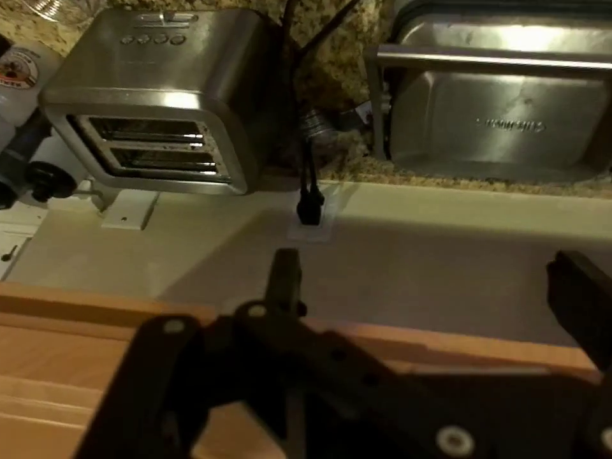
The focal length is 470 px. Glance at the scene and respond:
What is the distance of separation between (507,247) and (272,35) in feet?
1.482

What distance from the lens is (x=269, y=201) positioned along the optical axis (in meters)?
0.759

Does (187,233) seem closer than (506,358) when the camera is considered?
No

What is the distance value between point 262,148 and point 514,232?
0.385 meters

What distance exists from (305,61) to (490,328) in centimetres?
46.6

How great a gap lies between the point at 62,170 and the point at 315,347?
2.362ft

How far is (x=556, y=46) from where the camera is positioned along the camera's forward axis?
46.4cm

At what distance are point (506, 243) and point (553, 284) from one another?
1.764ft

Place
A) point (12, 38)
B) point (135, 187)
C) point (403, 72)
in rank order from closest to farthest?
point (403, 72) → point (135, 187) → point (12, 38)

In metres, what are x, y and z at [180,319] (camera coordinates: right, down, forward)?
(-0.029, 0.021, 0.112)

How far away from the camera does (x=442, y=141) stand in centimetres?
58.2

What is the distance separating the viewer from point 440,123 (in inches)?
21.97

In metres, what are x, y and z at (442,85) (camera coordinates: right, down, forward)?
(0.151, -0.161, 0.510)

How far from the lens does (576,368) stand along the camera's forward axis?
0.823ft

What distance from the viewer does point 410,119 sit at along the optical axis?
1.878ft

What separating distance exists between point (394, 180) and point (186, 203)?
341 mm

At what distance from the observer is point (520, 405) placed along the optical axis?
84mm

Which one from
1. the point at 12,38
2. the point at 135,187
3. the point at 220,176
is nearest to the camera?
the point at 220,176

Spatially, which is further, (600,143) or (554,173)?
(554,173)

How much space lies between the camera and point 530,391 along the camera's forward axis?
8.8 centimetres

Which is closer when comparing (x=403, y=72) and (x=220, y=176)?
(x=403, y=72)

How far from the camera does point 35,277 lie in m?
0.737

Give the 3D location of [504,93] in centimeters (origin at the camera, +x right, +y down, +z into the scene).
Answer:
(21.8, -15.0, 50.0)
